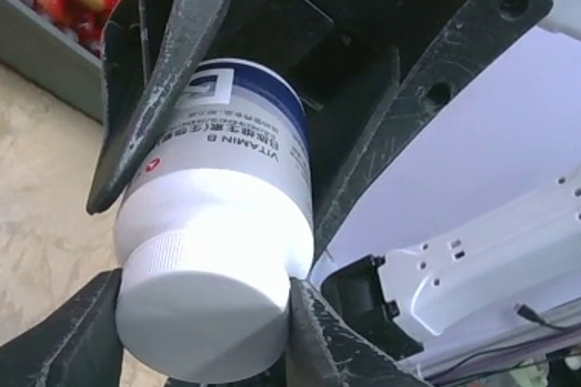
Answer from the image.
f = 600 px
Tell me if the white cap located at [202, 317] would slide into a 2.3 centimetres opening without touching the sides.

no

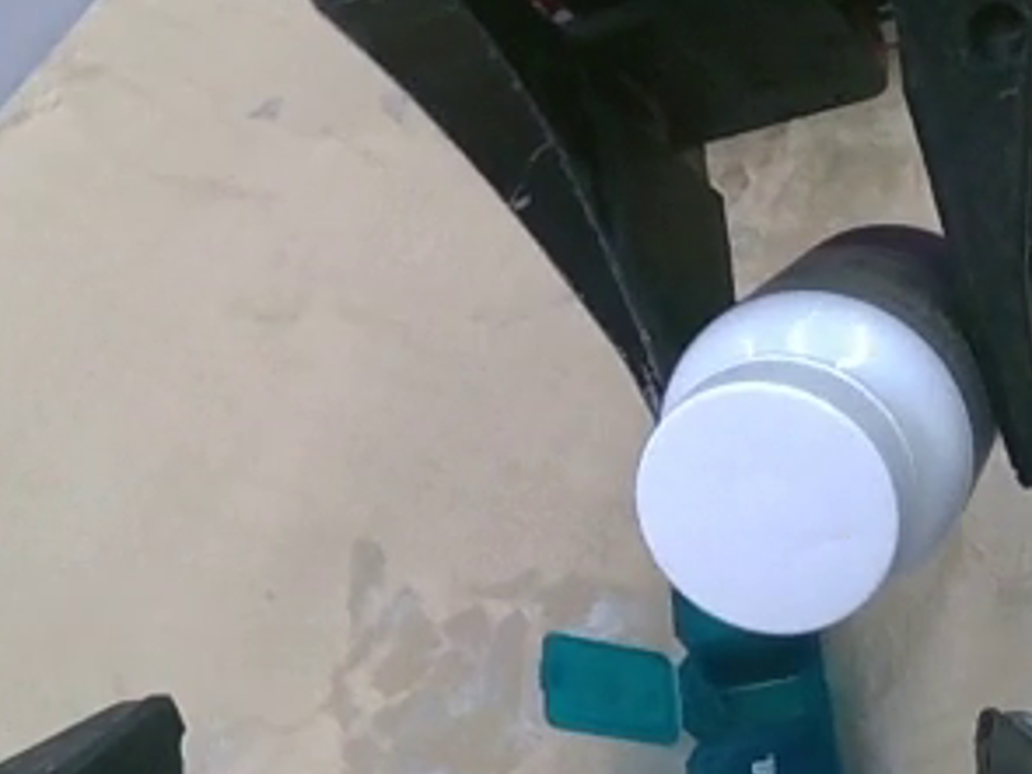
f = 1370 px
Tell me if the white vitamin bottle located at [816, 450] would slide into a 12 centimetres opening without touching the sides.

yes

